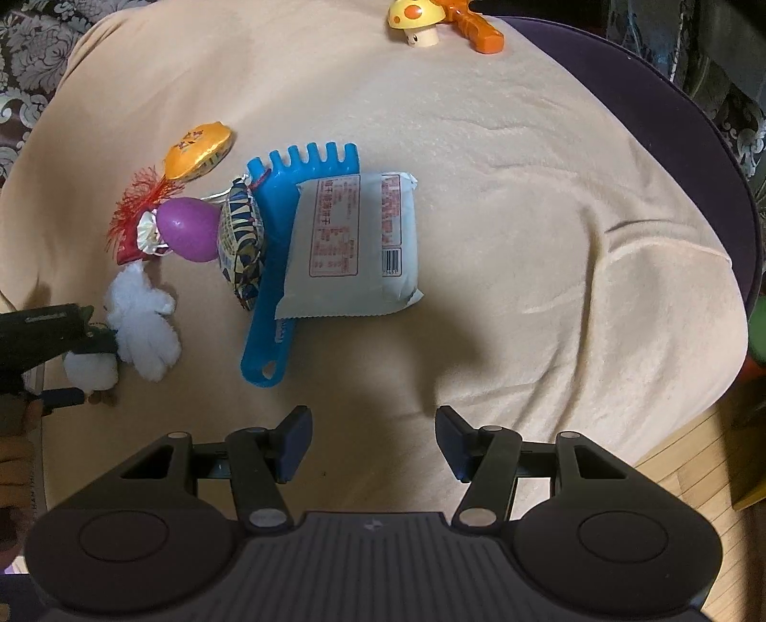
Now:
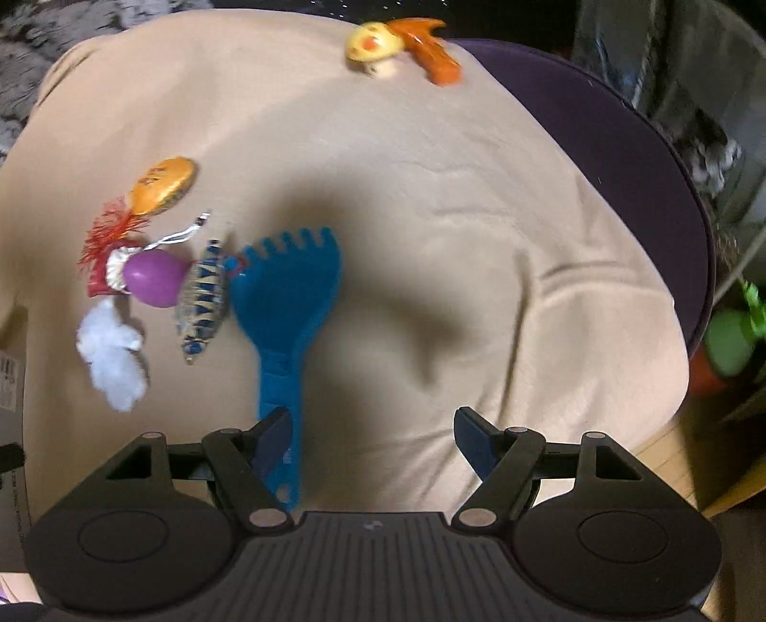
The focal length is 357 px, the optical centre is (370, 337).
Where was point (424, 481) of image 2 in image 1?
hidden
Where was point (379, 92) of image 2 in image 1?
[423, 59]
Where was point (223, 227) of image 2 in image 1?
hidden
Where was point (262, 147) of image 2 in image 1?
[299, 114]
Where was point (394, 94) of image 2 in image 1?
[439, 63]
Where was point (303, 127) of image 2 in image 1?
[343, 95]
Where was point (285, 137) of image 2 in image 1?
[324, 104]
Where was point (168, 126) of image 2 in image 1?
[202, 95]
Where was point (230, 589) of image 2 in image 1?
on the gripper
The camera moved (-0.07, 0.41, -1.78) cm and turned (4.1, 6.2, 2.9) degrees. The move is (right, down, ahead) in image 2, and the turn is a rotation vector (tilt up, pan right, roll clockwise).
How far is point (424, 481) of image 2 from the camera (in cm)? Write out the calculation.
In image 1: hidden, so can't triangulate
Depth by eye ≈ 19.0 cm
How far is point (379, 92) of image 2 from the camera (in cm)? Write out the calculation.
In image 1: (423, 59)
Lens distortion: too large to triangulate
Depth by eye ≈ 30.8 cm
